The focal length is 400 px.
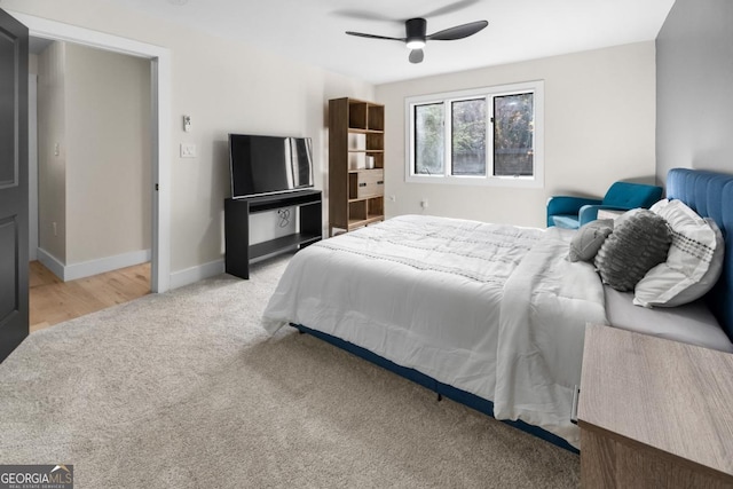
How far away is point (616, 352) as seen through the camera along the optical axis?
1.05m

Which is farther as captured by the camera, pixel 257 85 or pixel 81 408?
pixel 257 85

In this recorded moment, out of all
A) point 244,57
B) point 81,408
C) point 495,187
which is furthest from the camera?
point 495,187

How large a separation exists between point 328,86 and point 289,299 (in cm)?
369

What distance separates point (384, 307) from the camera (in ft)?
6.64

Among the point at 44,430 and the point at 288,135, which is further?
the point at 288,135

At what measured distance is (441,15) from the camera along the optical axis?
3.31 meters

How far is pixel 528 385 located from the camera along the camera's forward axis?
1.53 meters

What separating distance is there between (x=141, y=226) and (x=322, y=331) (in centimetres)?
326

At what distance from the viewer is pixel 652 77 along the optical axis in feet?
13.3

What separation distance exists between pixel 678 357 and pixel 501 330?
0.66m

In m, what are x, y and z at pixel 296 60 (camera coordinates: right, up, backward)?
(-0.83, 2.19, -4.69)

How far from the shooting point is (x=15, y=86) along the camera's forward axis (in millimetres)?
2309

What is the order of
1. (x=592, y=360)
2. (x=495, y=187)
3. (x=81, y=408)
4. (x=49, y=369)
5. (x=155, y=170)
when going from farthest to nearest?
(x=495, y=187), (x=155, y=170), (x=49, y=369), (x=81, y=408), (x=592, y=360)

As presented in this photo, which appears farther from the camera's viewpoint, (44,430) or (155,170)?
(155,170)

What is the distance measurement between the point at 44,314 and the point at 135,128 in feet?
7.33

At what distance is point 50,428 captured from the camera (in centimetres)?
170

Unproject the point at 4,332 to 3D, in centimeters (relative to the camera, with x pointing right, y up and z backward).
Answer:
(-207, -50, -226)

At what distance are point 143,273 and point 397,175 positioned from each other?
368 centimetres

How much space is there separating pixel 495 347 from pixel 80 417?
187 centimetres

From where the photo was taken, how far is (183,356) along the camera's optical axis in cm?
237

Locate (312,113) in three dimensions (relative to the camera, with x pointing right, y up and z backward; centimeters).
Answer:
(-69, 167, -505)

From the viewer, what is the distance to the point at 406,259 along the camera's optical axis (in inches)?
88.0
